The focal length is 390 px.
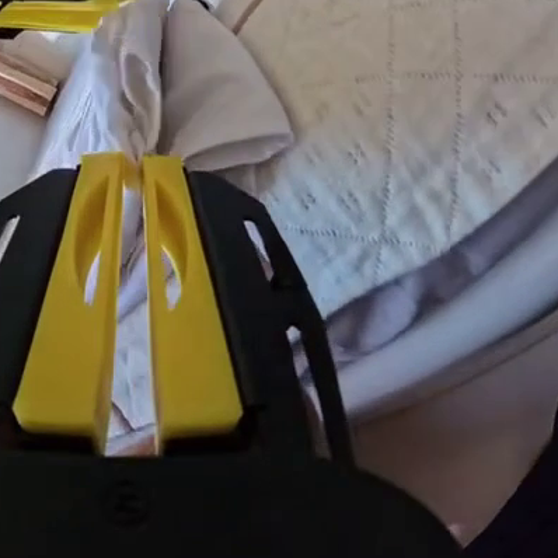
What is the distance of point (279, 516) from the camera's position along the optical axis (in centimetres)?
5.3

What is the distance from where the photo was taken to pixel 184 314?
7.7 centimetres

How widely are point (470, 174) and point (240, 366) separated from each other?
0.119 m

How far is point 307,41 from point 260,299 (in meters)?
0.148

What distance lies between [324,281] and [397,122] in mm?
74

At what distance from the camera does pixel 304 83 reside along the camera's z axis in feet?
0.562

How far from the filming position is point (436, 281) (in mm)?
181

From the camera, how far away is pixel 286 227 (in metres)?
0.182

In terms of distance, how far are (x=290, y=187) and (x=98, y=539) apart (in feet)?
0.510

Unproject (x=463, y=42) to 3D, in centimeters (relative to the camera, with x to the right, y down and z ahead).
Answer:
(7.6, -8.1, 12.9)

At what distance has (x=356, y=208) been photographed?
0.544 feet

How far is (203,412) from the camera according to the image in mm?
66

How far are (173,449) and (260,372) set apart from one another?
2.1 cm

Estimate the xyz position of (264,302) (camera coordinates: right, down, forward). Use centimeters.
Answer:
(-0.3, 0.5, 8.4)

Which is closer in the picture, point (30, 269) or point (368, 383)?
point (30, 269)

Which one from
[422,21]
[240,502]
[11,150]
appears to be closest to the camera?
[240,502]

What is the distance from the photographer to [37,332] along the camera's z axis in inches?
2.52

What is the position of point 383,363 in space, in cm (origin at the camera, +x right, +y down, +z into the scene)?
(6.2, 4.9, 23.2)

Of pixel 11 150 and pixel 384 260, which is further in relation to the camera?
pixel 11 150

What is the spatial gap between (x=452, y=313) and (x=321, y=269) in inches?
3.05

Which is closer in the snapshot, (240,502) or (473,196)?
(240,502)

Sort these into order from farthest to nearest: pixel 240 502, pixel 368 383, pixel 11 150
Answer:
pixel 11 150 → pixel 368 383 → pixel 240 502

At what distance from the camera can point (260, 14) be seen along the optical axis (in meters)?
0.210
